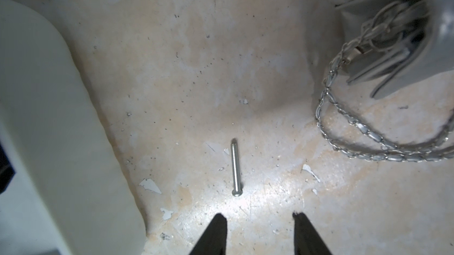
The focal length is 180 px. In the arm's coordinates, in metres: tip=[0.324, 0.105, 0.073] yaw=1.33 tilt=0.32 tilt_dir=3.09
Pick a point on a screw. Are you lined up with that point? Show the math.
Screw: pixel (238, 190)
Spot straight below the gripper: (255, 172)
Gap right in the image: about -0.014 m
Gap up in the image: about -0.014 m
Image right, in the arm's axes = (cos(yaw), sin(yaw)) = (cos(1.33), sin(1.33)) = (0.238, 0.971)
Image up, in the arm's axes = (-sin(yaw), cos(yaw)) = (-0.971, 0.238)
Move = gap right * image right + gap up * image up = -0.014 * (0.238, 0.971) + (-0.014) * (-0.971, 0.238) = (0.010, -0.017) m
New position = tip + move = (0.324, 0.105) + (0.010, -0.017) = (0.334, 0.088) m
Distance to move = sqrt(0.010^2 + (-0.017)^2) = 0.01972 m
Lined up (within 0.02 m)? 0.01972 < 0.02, so yes
